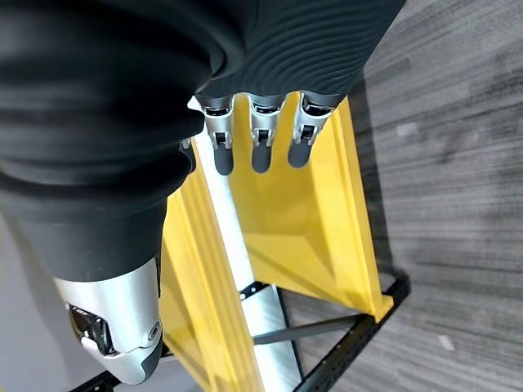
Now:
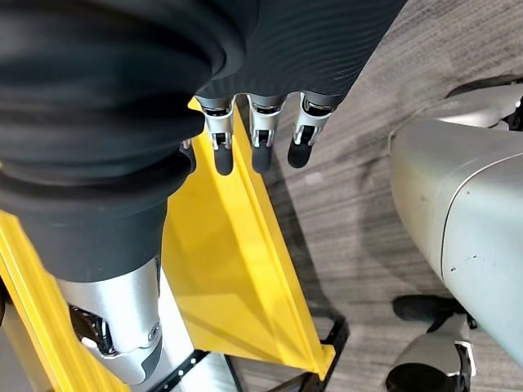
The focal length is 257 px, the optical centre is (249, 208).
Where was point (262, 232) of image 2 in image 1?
[344, 179]
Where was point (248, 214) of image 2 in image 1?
[332, 160]
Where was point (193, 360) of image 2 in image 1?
[253, 289]
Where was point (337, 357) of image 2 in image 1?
[394, 308]
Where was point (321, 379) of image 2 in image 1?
[376, 321]
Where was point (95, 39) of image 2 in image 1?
on the gripper
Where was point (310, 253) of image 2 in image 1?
[384, 210]
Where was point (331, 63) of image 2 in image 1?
on the gripper
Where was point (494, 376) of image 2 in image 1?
out of view
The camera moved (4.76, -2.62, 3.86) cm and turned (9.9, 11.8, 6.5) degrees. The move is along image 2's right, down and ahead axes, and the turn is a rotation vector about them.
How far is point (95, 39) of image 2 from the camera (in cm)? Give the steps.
Match in image 1: it moves with the camera, so can't triangulate
Estimated depth ≈ 4.0 cm
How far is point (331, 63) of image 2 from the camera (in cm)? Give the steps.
Match in image 1: it moves with the camera, so can't triangulate
Estimated depth ≈ 8.6 cm
